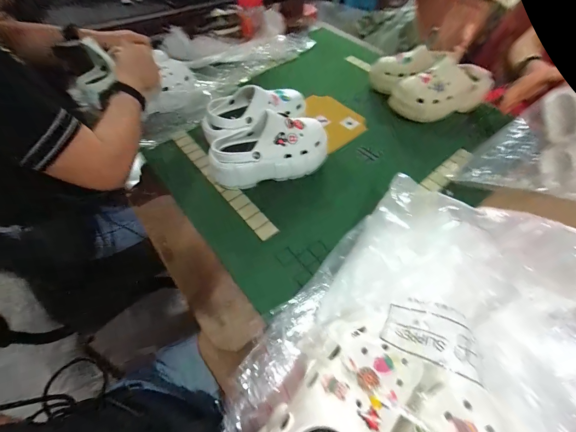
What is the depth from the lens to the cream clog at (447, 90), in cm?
70.6
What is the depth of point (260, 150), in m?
0.515
